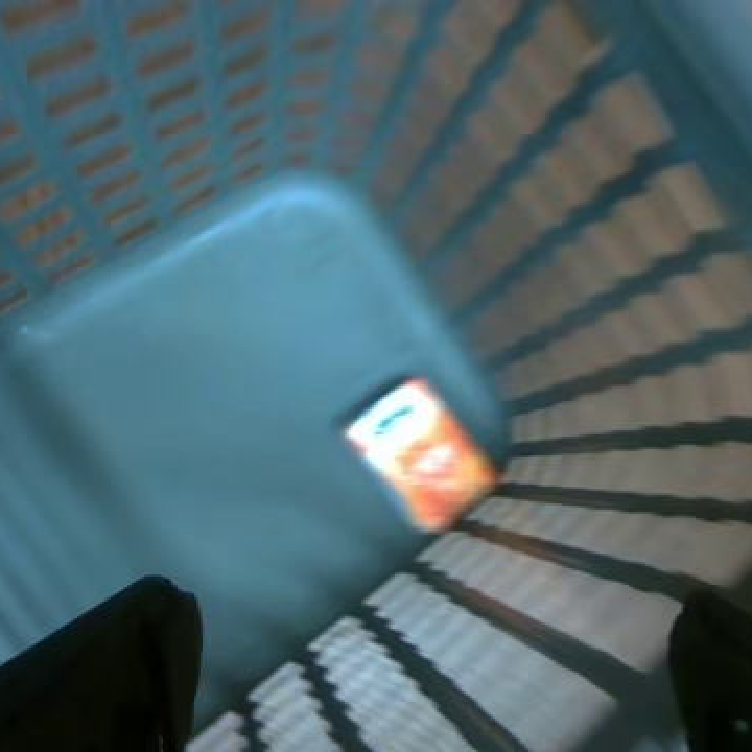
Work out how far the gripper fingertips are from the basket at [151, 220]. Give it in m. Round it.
0.32 m in a straight line.

